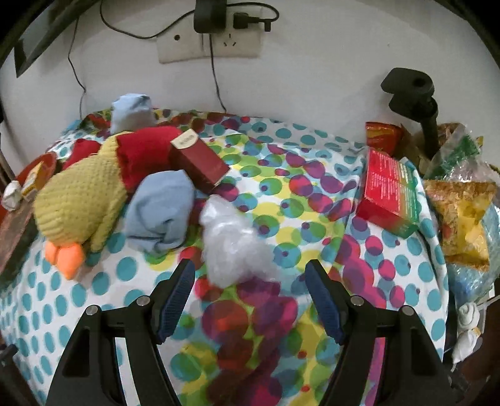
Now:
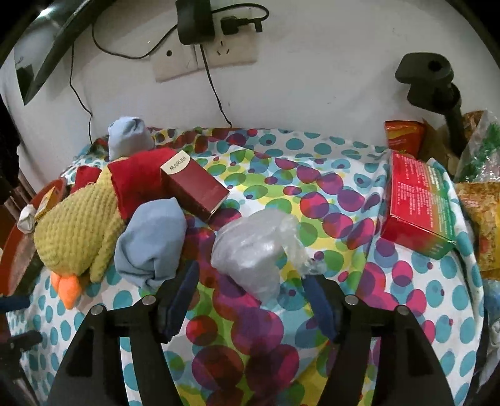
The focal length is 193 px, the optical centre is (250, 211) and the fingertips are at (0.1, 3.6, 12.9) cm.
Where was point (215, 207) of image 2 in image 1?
[218, 181]
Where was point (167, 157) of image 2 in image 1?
[175, 134]
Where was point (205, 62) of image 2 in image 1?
[211, 51]
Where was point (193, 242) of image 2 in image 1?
[196, 211]
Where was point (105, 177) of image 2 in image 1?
[108, 149]
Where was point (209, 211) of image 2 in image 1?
[213, 184]
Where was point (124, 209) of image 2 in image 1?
[132, 178]
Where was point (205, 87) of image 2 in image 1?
[206, 74]
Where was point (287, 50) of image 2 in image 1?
[288, 50]
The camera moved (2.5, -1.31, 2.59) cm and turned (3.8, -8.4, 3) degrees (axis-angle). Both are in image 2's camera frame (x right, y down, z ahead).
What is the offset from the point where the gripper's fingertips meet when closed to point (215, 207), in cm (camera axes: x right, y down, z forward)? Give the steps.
Match in image 1: (218, 181)
Lens distortion: small
Corrected for the turn = (218, 181) rotated by (-3.8, 8.4, -3) degrees = (246, 195)
Parallax in x = 246 - 215 = 31 px
Pixels from centre = 246 - 250 = -4 px
Depth = (focal length · move right - pixels from centre · move ahead) / parallax = (193 · 2.5 - (-4) · 2.59) / 31 = (482.5 - (-10.36)) / 31 = 492.86 / 31 = 15.9 cm
Right of the camera = (x - centre x) · depth / focal length = (215 - 250) · 15.9 / 193 = -2.9 cm
Down from the camera = (y - centre y) · depth / focal length = (207 - 211) · 15.9 / 193 = -0.3 cm
Offset = (right, down, depth) - fingertips = (-2.9, -0.3, 15.9) - (0.1, 3.6, 12.9) = (-3.0, -3.9, 3.0) cm
Between the fingers? no
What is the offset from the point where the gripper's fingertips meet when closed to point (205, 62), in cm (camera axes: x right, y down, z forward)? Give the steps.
Match in image 1: (211, 51)
Lens distortion: too large to triangulate
Depth by eye ≈ 20.1 cm
Right of the camera ≈ -6.2 cm
Down from the camera ≈ -20.5 cm
Offset = (right, down, depth) - fingertips = (-6.2, -20.5, 20.1) - (0.1, 3.6, 12.9) = (-6.3, -24.1, 7.2) cm
Between the fingers? no
